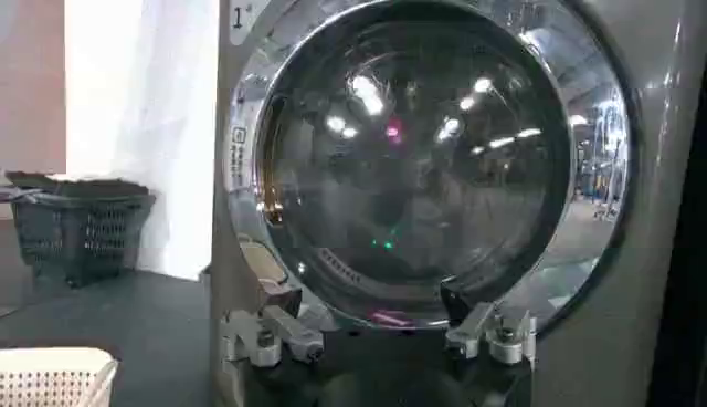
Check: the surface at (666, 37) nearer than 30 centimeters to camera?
Nope
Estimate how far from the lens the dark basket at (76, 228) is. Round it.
About 144 centimeters from the camera.
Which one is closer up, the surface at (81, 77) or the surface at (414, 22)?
Closer: the surface at (414, 22)
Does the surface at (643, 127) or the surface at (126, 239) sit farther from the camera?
It's the surface at (126, 239).
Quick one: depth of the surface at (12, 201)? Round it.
Roughly 148 centimeters.
